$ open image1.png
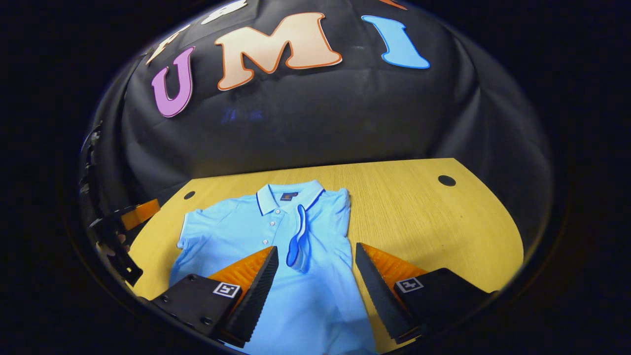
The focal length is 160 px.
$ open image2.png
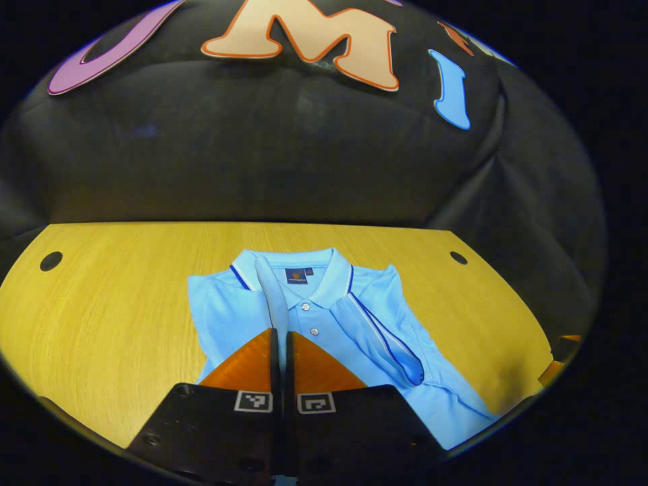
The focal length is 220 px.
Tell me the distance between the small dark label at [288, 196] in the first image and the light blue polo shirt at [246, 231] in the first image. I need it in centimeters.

~14 centimeters

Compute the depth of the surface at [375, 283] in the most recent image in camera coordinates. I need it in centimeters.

~27 centimeters

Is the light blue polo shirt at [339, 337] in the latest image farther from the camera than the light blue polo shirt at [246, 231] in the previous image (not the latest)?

no

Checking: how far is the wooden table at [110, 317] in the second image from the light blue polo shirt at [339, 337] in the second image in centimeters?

~24 centimeters

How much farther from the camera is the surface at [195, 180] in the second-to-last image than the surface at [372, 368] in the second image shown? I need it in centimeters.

39 centimeters

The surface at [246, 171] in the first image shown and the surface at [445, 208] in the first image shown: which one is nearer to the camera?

the surface at [445, 208] in the first image shown

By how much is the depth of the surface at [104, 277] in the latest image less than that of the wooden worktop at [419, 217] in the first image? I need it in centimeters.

11 centimeters

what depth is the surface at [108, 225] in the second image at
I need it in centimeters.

~23 centimeters

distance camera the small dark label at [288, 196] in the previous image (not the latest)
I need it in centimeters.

~38 centimeters

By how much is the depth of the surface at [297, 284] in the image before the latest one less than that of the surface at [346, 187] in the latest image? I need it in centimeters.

21 centimeters

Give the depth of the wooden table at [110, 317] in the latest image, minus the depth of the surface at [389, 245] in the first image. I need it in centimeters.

-11 centimeters

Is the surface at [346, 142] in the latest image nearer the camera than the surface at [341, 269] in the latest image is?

no

